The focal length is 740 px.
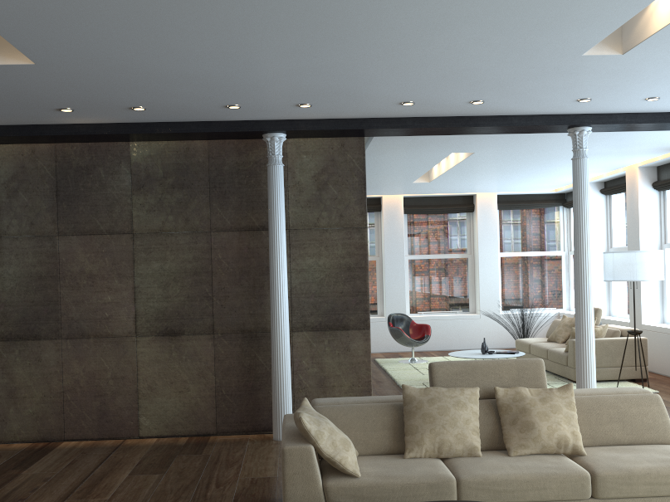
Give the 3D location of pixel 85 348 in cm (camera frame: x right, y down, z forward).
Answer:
(-243, 95, 709)

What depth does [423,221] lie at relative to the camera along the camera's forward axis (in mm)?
14548

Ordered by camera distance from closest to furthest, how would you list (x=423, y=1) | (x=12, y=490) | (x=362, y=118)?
1. (x=423, y=1)
2. (x=12, y=490)
3. (x=362, y=118)

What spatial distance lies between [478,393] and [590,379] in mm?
2720

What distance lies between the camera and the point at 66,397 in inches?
278

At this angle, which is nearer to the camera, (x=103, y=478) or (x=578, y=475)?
(x=578, y=475)

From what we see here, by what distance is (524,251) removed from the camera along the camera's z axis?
48.0 feet

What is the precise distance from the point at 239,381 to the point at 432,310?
7833 mm

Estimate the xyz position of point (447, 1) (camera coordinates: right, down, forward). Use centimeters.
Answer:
(60, -133, 397)

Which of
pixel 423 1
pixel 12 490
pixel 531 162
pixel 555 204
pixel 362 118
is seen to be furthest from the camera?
pixel 555 204

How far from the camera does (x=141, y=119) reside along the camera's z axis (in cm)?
662

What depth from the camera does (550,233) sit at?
1468 cm

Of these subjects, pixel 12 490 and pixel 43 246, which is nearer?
pixel 12 490

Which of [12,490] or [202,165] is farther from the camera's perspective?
[202,165]

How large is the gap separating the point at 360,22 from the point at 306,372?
12.8ft

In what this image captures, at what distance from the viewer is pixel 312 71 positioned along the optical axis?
5.26 metres

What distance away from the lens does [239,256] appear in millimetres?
7209

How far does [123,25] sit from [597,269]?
10457 millimetres

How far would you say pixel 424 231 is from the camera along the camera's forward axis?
14.5 m

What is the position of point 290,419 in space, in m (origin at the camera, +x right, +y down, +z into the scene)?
(-0.30, 1.14, 4.92)

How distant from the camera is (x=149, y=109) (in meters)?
6.25

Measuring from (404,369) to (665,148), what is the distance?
15.9ft

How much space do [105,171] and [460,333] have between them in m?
8.72
